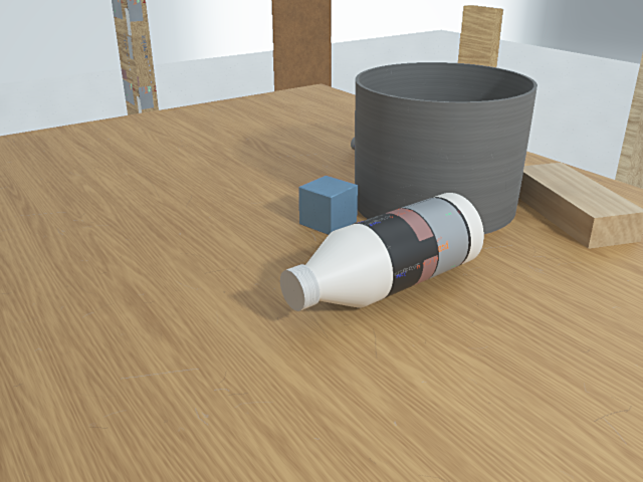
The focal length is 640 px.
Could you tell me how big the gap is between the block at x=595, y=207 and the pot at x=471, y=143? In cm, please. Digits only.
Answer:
0.9
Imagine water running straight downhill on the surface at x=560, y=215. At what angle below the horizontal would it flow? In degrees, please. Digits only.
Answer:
90
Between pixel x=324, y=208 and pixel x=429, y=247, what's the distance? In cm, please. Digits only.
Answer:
13.6
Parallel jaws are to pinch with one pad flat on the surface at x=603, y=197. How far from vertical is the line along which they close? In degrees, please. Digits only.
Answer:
0
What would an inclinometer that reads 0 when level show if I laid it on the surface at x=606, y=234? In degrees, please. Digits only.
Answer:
90
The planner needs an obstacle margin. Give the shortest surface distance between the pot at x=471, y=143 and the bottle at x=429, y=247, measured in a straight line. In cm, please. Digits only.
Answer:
1.9
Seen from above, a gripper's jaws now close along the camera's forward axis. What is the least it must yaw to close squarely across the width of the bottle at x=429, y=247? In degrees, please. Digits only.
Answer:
37
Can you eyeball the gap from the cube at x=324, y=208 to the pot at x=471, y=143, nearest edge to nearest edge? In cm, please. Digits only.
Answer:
1.2
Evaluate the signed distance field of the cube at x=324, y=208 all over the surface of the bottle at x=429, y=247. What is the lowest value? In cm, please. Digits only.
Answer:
6.9
